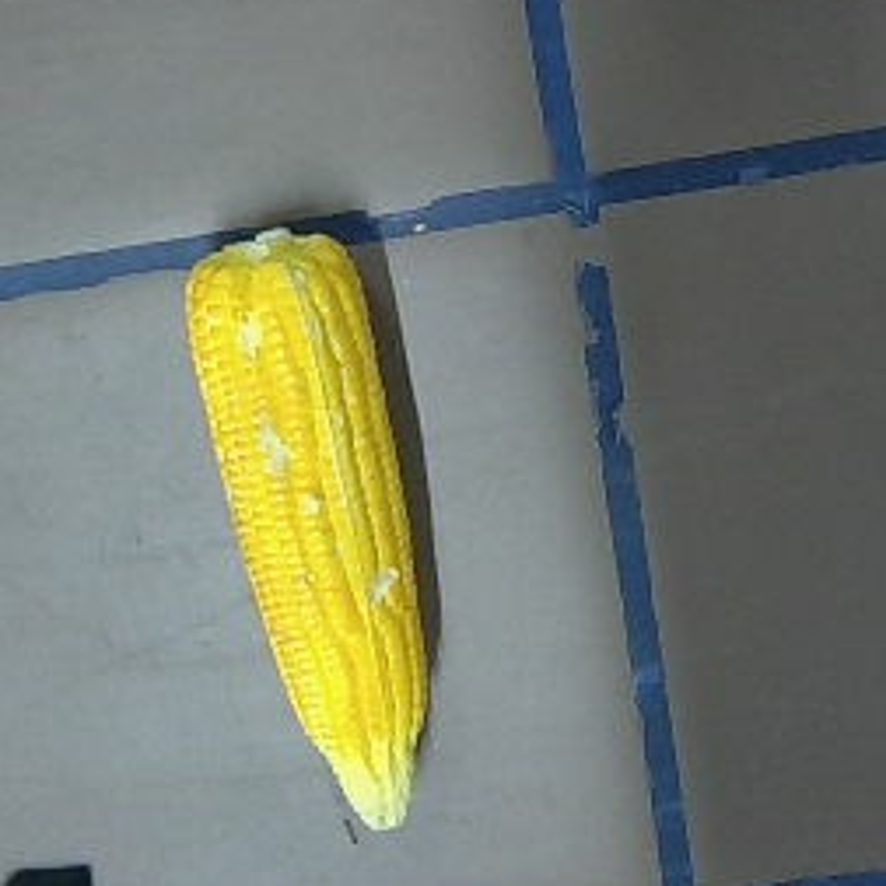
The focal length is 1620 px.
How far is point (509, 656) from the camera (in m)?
0.52
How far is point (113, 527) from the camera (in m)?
0.51
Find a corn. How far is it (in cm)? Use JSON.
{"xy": [278, 309], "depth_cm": 44.8}
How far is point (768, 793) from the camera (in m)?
0.52
